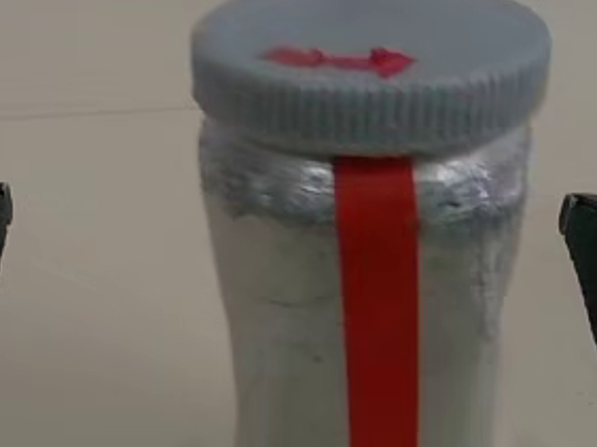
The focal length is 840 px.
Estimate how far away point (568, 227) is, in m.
0.106
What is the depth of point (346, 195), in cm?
9.2
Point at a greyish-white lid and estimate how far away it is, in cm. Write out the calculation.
Position in the image: (371, 64)
Edges: (193, 65), (547, 65)
Span in pixels = 547 − 193 = 354 px
Real span ≈ 4.1 cm
Depth = focal length × real span ÷ span in pixels = 840 × 4.1 ÷ 354 = 9.7 cm
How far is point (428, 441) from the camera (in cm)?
11.1
